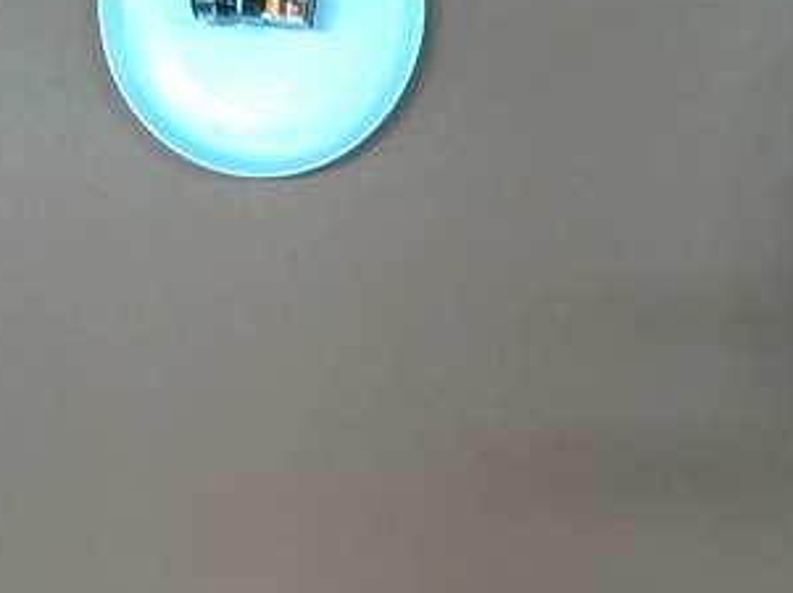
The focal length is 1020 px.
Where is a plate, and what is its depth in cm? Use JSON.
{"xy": [262, 112], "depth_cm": 59.5}
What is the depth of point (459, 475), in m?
0.638
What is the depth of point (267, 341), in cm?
62.8
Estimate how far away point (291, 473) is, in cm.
64.4
